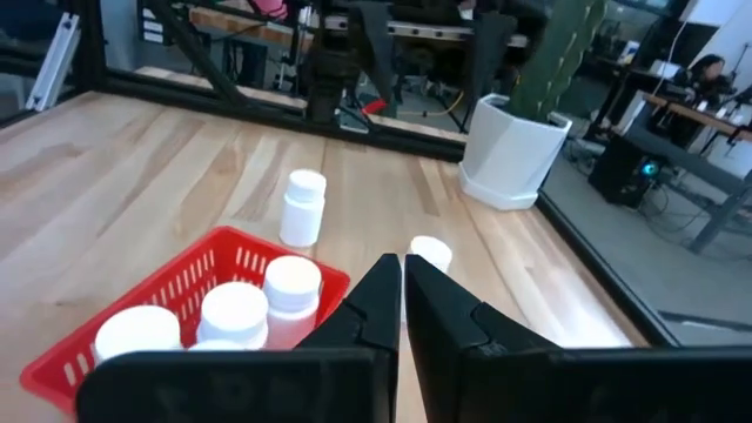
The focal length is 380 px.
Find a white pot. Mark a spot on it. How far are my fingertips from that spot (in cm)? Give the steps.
Where the fingertips would meet: pixel (412, 273), depth ≈ 10.9 cm
White pot: pixel (512, 147), depth ≈ 52.7 cm
Ahead = object depth − fingertip depth = 52.7 − 10.9 = 41.8 cm
Right of the fingertips ≈ 17.9 cm
Down from the fingertips ≈ -10.3 cm
Straight-line distance = √(ahead² + right² + down²) = √(41.8² + 17.9² + (-10.3)²) = 46.6 cm
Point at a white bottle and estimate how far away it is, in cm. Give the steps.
Position in the image: (307, 183)
Edges: (284, 206), (323, 211)
Size in pixels = √((323 − 284)² + (211 − 206)²) = 39 px
Physical size ≈ 3.7 cm
Depth = focal length × physical size ÷ size in pixels = 380 × 3.7 ÷ 39 = 36.1 cm
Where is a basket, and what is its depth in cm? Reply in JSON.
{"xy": [228, 256], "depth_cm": 29.9}
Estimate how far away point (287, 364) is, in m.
0.034
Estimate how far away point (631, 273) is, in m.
2.242
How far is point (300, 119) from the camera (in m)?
0.652
